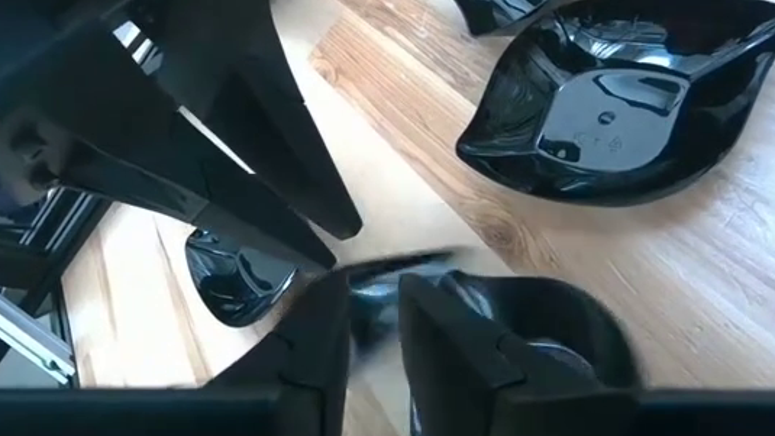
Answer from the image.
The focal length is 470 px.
### How far away along the pointing direction is the black plate at pixel (626, 80) from the gripper fingertips? Answer in m. Roughly is fine.
0.08

### Is the black plate at pixel (626, 80) higher or lower than the gripper's aim point in the wrist camera, and by what distance? Answer in m. Roughly is fine. Count up as positive.
0.04

### is the black plate at pixel (626, 80) more right than the gripper fingers
Yes

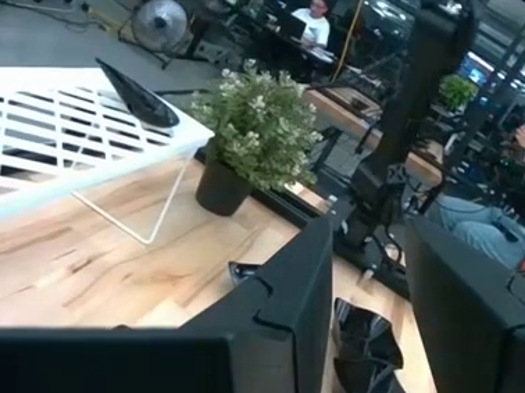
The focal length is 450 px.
### How far away along the pointing direction is the white lattice tray at pixel (39, 122) from the gripper fingertips? Answer in m. Roughly is fine.
0.25

### is the white lattice tray at pixel (39, 122) more right than the gripper fingers
No

